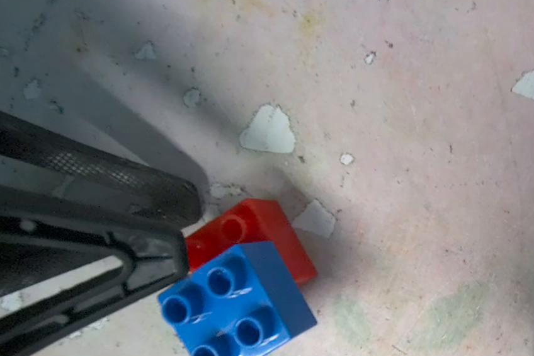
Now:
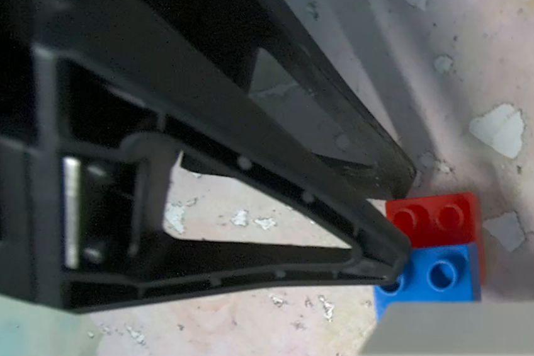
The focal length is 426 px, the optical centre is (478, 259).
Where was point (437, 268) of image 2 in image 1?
[215, 276]
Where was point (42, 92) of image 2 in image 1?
out of view
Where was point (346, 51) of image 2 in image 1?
[102, 129]
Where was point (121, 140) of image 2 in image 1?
moved
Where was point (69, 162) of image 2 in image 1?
out of view
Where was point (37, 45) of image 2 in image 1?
out of view
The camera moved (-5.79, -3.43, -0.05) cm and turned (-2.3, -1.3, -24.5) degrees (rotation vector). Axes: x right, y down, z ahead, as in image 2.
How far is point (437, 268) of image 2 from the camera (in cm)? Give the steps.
In image 1: (215, 276)
Lens distortion: small
Corrected for the turn = (215, 276) rotated by (2.3, 1.3, 24.5) degrees = (247, 152)
Shift in x = 247 - 437 = -190 px
Pixels from centre = 247 - 478 = -231 px
Depth = (focal length * move right - pixels from centre * move ahead) / shift = (426 * (-5.79) - (-231) * (-0.05)) / (-190) = (-2466.54 - 11.55) / (-190) = -2478.09 / (-190) = 13.0 cm
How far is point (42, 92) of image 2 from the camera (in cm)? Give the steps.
In image 1: out of view, so can't triangulate
Estimated depth: about 7.3 cm
